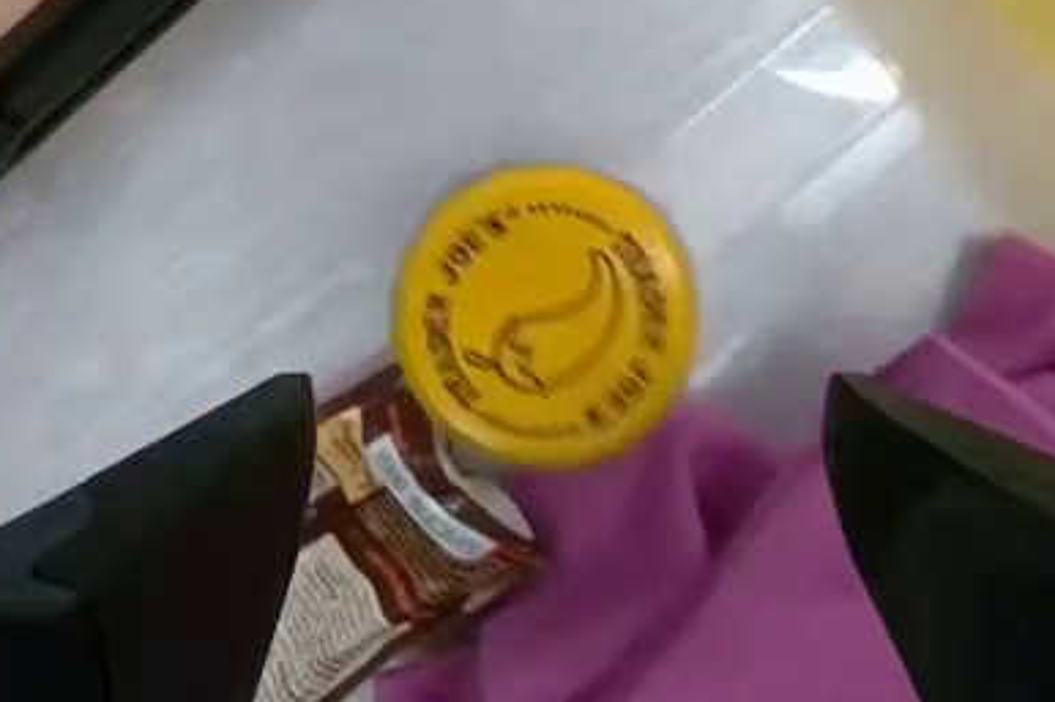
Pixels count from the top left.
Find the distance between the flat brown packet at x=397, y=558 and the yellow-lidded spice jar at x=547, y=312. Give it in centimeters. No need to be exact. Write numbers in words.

Eight centimetres.

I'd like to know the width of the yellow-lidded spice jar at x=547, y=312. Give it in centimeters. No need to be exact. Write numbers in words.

Eight centimetres.

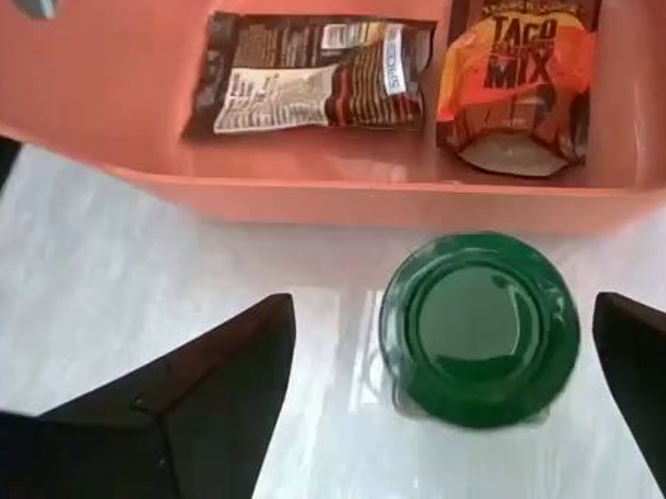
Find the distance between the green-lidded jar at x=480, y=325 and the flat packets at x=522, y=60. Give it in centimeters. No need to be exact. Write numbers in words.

Seventeen centimetres.

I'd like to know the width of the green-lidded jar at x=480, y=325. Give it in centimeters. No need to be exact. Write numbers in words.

Four centimetres.

